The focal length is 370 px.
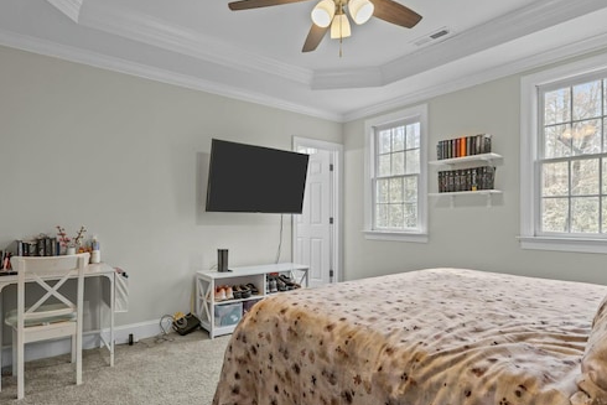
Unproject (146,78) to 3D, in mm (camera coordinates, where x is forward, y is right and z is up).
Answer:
(3517, -1516, 1187)

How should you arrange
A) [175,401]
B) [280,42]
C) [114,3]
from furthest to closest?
[280,42]
[114,3]
[175,401]

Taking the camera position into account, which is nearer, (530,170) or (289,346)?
(289,346)

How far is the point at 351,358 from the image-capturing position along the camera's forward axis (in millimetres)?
1352

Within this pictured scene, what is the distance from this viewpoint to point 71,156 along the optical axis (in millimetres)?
3070

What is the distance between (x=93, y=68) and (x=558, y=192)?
13.9 ft

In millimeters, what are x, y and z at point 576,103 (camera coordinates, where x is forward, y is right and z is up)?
(3351, 2296, 829)

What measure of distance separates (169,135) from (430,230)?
2951 millimetres

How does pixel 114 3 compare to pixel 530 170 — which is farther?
pixel 530 170

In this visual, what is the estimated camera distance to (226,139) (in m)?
4.04

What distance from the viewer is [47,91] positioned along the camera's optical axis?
2.98 meters

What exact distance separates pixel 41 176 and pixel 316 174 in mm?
3334

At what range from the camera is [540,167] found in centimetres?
349

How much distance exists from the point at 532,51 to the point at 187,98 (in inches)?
125

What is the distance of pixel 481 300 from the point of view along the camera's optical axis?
1891mm

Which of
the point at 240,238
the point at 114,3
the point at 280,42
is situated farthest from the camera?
the point at 240,238

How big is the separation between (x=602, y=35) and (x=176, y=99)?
12.0ft

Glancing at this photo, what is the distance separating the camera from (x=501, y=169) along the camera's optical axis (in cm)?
368

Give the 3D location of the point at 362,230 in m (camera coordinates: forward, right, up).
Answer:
(4.87, 0.75, -0.38)

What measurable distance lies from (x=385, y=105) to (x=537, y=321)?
355cm

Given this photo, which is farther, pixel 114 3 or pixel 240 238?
pixel 240 238

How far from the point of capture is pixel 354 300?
1832 millimetres

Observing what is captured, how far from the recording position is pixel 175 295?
142 inches
